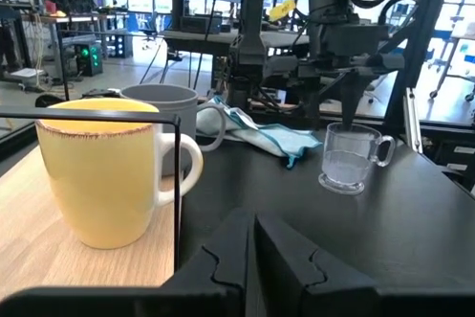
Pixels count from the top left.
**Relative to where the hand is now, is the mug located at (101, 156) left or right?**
I'd say left.

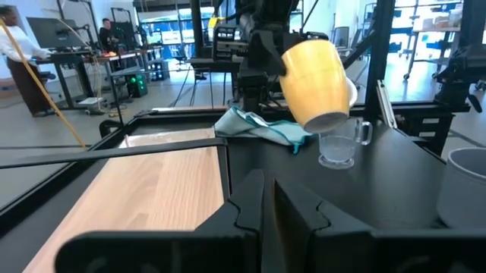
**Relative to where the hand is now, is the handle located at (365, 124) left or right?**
I'd say right.

